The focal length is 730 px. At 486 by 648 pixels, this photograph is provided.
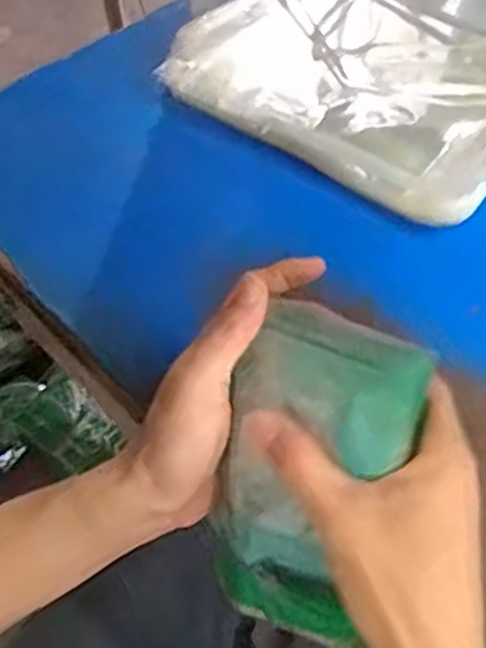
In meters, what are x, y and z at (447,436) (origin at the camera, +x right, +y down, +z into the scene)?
(0.096, 0.049, 0.351)

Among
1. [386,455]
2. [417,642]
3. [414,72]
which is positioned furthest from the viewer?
[414,72]

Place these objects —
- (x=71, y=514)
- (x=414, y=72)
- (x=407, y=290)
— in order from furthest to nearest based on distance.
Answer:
(x=414, y=72), (x=407, y=290), (x=71, y=514)

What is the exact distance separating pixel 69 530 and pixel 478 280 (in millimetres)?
343

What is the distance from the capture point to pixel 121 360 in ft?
1.914

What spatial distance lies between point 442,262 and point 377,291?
0.059m

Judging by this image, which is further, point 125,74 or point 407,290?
point 125,74

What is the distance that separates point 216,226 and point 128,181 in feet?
0.305

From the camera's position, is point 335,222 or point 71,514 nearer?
point 71,514

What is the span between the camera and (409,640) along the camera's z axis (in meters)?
0.317

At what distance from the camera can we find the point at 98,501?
384 mm

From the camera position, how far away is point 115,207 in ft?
2.028

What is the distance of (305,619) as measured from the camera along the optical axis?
15.18 inches

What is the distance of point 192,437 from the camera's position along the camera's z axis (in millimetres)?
360

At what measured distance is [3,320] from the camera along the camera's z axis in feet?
4.182

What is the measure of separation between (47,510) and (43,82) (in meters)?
0.446

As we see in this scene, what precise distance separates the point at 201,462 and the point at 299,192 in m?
0.306

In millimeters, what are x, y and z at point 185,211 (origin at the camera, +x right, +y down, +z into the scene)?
(-48, -97, 613)

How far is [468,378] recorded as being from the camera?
1.671 feet

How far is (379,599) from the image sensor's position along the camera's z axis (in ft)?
1.056

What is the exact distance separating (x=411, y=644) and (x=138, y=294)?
34.3 cm

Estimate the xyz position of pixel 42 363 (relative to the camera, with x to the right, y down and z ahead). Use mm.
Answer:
(-329, 54, 1254)
